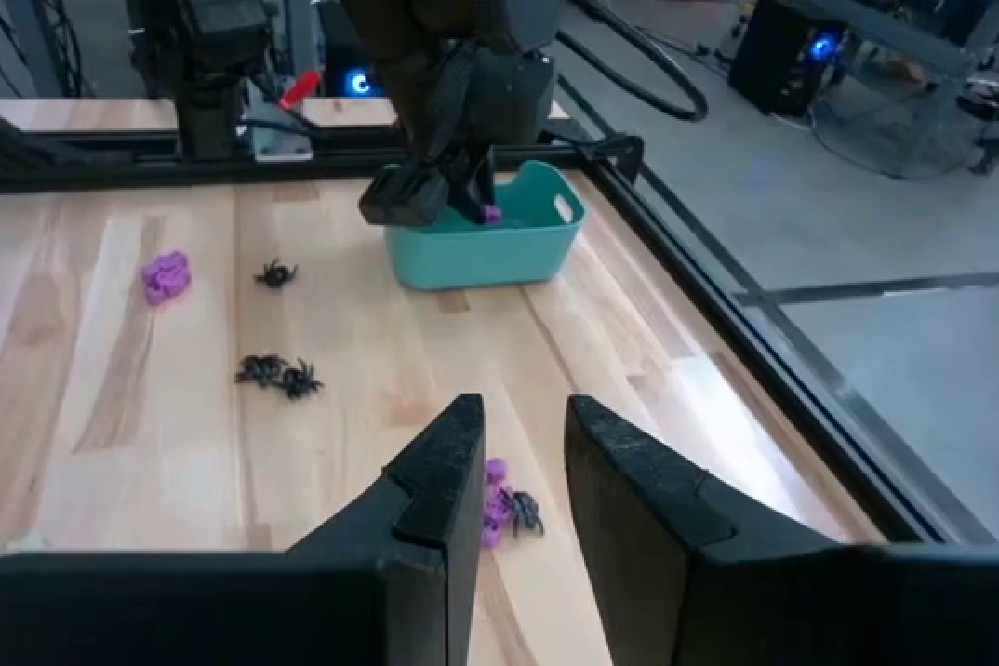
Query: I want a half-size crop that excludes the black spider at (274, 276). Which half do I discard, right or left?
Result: Left.
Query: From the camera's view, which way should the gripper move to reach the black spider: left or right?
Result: Left.
